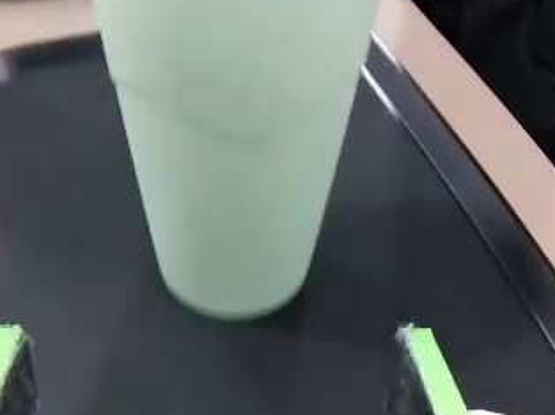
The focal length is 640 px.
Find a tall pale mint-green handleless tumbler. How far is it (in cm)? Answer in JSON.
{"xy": [256, 80], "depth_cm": 16.0}
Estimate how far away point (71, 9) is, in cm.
44.5
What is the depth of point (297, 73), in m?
0.161
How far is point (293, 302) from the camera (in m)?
0.264
